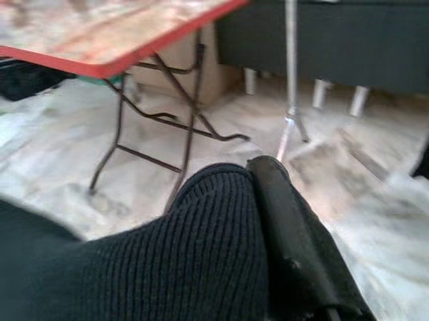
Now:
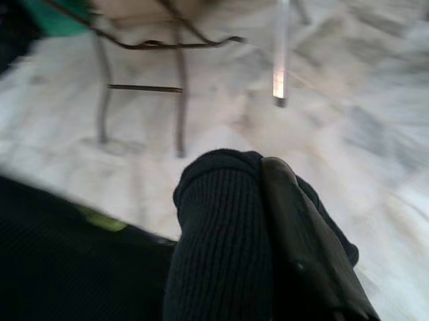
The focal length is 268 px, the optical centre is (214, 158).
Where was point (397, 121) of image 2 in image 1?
[369, 258]
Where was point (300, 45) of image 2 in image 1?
[296, 158]
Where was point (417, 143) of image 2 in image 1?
[384, 286]
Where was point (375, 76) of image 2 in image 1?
[355, 208]
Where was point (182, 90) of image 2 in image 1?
[182, 170]
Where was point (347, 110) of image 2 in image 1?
hidden
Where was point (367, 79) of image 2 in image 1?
[349, 209]
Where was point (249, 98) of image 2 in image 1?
hidden
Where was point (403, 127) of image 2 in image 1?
[373, 266]
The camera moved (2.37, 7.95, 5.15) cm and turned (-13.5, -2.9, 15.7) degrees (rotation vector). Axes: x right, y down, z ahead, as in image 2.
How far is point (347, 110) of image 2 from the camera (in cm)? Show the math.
Match in image 1: hidden, so can't triangulate
Estimated depth ≈ 83.7 cm
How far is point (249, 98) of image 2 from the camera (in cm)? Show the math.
Match in image 1: hidden, so can't triangulate
Estimated depth ≈ 97.2 cm
